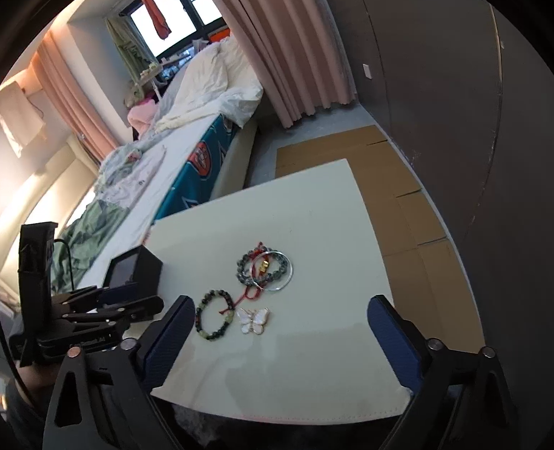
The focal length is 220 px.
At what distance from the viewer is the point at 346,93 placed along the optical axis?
1389 mm

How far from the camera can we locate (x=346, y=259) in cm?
23.5

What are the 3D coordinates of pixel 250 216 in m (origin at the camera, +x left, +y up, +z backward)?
(0.042, 0.013, -0.351)

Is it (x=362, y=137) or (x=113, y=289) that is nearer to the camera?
(x=113, y=289)

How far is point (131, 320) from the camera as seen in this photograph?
153 millimetres

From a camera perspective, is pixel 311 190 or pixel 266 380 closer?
pixel 266 380

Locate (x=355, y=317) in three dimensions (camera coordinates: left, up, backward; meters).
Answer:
(-0.075, -0.088, -0.189)

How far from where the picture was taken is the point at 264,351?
0.658 feet

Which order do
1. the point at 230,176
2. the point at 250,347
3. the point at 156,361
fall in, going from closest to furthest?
the point at 156,361 < the point at 250,347 < the point at 230,176

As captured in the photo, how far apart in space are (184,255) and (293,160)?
3.403 feet

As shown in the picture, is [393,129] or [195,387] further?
[393,129]

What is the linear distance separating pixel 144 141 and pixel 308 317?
1494mm

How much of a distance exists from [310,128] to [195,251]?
1.38 meters

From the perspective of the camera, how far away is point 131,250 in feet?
1.08

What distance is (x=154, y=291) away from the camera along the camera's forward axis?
1.030ft

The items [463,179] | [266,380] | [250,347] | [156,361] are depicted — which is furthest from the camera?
[463,179]

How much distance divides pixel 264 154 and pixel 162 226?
1108 mm

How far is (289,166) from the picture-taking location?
1229mm

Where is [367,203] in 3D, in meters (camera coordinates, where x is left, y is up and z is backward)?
(-0.368, 0.092, -0.847)

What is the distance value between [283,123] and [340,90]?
51.2cm

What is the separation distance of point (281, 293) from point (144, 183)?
2.303 feet

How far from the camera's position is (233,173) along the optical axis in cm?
98.3

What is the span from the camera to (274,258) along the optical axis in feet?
0.91
